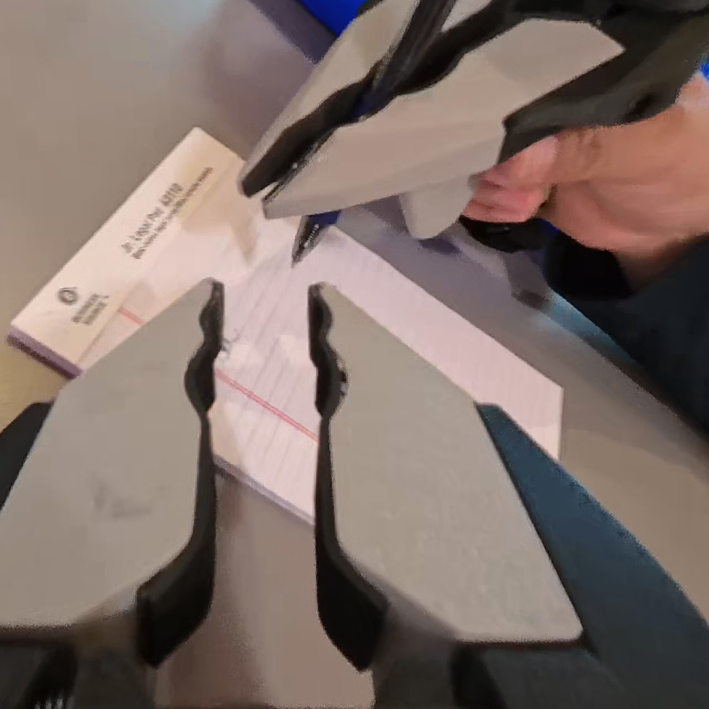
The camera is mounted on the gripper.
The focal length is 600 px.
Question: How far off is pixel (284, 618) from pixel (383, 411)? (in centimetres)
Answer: Around 10.5 centimetres.

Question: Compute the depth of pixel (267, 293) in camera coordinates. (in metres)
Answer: The depth is 0.228 metres.

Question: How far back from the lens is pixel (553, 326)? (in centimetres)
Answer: Depth: 33.0 centimetres.

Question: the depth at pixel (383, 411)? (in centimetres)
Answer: About 9.6 centimetres.

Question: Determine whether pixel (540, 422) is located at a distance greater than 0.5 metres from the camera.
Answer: No

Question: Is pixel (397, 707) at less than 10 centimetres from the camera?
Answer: Yes

